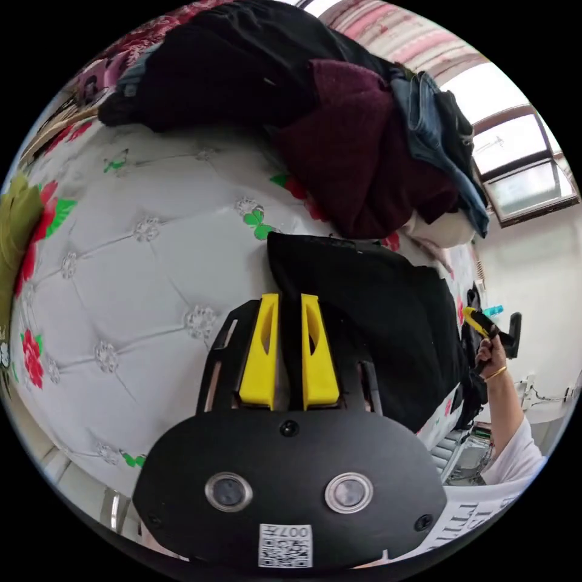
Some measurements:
distance the white flowered bedspread at [151, 273] and pixel [174, 312]
Measure in millimetres. Roughly is fine. Say it as you would aloud. Forty-nine millimetres.
Tell me the distance between the camera and pixel [172, 242]. Measure in millimetres. Roughly is fine. Say it as you would aloud. One hundred fifty-three millimetres.
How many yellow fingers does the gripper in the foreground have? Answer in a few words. Two yellow fingers
Let me know the depth of pixel [210, 178]. Measure in millimetres. Roughly is fine. Say it as you would aloud. One hundred eighty millimetres.
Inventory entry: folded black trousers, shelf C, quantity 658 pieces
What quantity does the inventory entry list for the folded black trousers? The entry lists 658 pieces.
Where along the depth axis is the white flowered bedspread at [151, 273], counting from the camera (millimetres)? Roughly is fine. Say it as you would aloud. One hundred thirty-nine millimetres.
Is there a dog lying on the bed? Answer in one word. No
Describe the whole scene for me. A gripper with yellow fingers is over a white surface with a pattern of red flowers and green leaves, next to some folded black fabric. A pile of dark clothes, including a maroon piece and some denim, lies further back. At the right, a person's hand holds a black and yellow device near a pale wall with a window.
